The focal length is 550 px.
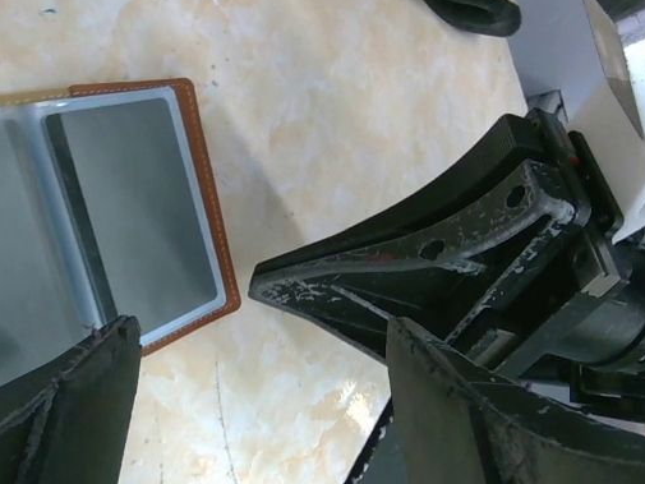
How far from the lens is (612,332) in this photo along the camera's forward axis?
0.21m

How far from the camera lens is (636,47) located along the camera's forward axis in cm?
15.0

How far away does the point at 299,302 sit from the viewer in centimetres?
23.3

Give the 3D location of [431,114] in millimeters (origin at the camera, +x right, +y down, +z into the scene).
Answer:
(76, -91, 407)

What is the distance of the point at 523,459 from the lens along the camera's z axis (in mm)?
74

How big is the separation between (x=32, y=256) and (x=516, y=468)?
156 mm

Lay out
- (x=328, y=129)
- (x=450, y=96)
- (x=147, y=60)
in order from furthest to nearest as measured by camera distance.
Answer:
(x=450, y=96) > (x=328, y=129) > (x=147, y=60)

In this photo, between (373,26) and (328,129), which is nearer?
(328,129)

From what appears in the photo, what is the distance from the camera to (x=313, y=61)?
1.010ft

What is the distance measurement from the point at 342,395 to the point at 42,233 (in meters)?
0.19

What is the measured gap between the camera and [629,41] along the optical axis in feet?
0.49

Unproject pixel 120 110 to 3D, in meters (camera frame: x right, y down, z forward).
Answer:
(-0.075, -0.049, 0.200)

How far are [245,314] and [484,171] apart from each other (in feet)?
0.41

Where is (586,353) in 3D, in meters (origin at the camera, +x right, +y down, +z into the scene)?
(0.097, 0.042, 0.215)

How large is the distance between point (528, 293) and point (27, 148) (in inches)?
6.92

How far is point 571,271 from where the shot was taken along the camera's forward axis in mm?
184

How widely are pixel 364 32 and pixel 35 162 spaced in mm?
234

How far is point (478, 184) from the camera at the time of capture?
20.2cm

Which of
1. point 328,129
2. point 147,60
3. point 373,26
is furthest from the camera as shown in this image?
point 373,26

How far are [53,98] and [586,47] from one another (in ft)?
1.80

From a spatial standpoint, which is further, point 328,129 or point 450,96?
point 450,96

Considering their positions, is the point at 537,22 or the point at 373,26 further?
the point at 537,22

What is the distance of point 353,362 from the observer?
0.32 meters
